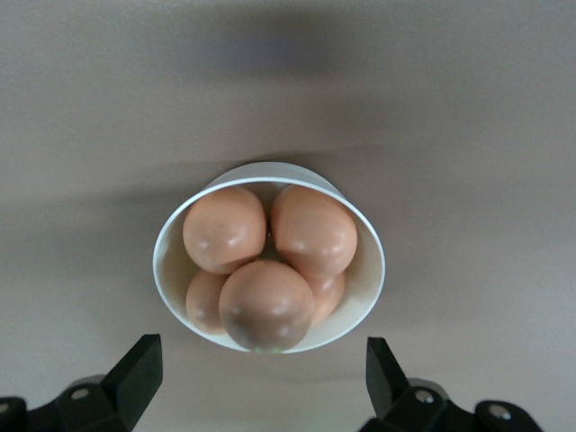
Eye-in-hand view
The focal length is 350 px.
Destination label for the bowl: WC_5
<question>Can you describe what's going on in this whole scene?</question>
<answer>A white bowl holding several brown eggs sits on a plain, pale surface, seen from above. Two black gripper fingers reach in from the bottom corners, and soft shadows fall across the surface around the bowl.</answer>
<question>In its own camera frame, must the tool tip rise or drop to point straight at the topmost egg at <266, 304>? Answer in JSON.</question>
<answer>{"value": "up"}</answer>
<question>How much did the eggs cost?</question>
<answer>The photo can't tell that.</answer>
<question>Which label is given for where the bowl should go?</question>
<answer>The bowl should go to WC_5.</answer>
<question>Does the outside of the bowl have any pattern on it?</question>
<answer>No, the part of the outside that can be seen looks plain, with no pattern.</answer>
